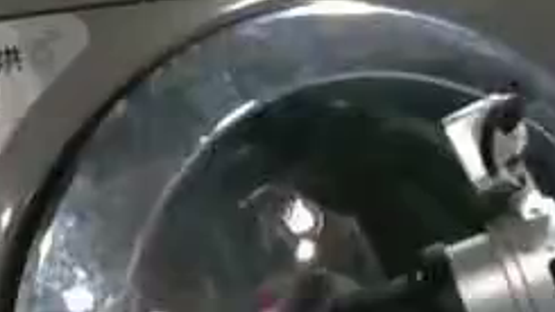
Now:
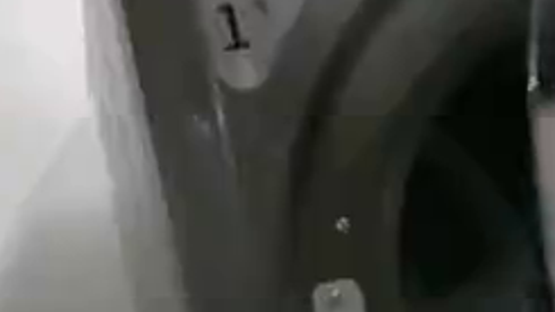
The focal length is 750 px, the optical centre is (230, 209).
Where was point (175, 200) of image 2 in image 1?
out of view
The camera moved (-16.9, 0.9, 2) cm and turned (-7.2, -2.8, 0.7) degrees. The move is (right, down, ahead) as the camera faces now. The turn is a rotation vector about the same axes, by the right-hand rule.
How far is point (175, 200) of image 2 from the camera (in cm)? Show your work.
Match in image 1: out of view, so can't triangulate
Depth: about 50.3 cm
